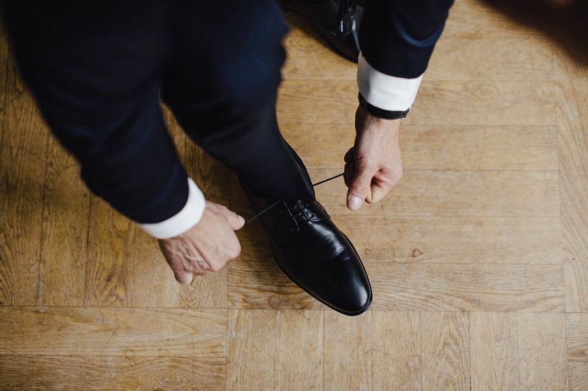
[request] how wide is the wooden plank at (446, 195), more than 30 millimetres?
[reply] Yes
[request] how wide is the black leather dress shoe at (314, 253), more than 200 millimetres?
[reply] No
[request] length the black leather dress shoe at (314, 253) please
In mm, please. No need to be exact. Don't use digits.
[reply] Two hundred eighty-two millimetres
